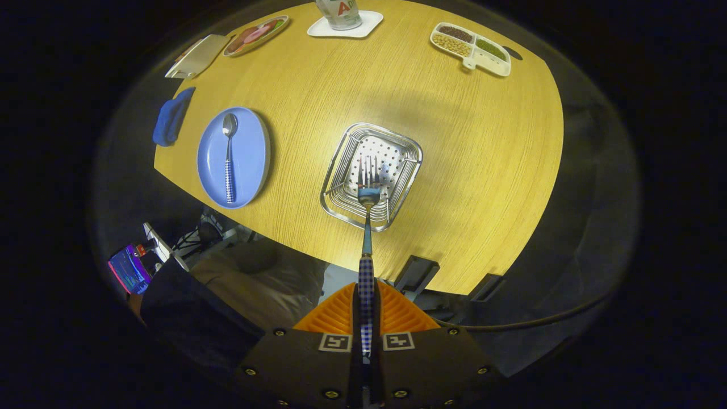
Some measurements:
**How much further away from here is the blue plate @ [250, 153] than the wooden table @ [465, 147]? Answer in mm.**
37 millimetres

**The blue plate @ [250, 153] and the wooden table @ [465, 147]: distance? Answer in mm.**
346 millimetres

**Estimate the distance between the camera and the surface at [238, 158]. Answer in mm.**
270 millimetres

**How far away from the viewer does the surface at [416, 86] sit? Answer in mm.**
205 millimetres

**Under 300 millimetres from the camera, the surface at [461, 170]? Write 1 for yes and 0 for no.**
1

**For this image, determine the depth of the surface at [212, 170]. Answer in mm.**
277 millimetres

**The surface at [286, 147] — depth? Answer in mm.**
261 millimetres

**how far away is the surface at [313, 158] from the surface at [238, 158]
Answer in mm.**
159 millimetres

